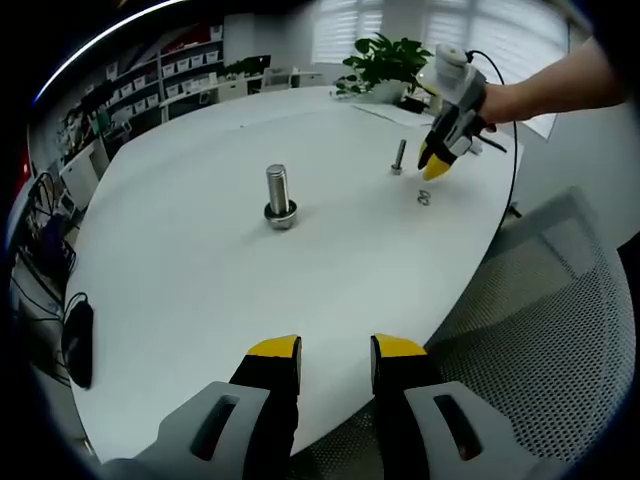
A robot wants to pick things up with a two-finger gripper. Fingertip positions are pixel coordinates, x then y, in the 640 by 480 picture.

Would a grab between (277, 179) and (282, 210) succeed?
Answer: Yes

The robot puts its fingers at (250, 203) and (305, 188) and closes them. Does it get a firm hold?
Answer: Yes

